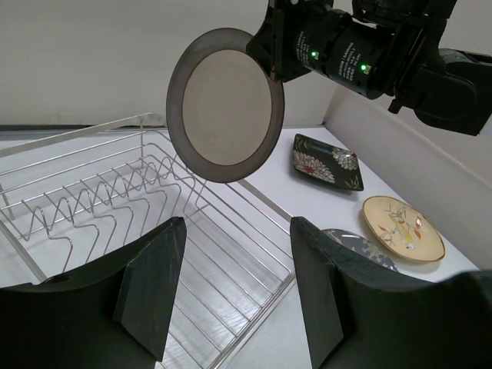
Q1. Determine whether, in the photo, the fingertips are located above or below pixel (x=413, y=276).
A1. Above.

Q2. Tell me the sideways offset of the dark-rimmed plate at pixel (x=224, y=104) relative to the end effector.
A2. 2.7 centimetres to the left.

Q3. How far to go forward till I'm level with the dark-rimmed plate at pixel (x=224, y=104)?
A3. Around 29.5 centimetres.

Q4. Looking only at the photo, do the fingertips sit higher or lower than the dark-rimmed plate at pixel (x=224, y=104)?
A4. Lower.

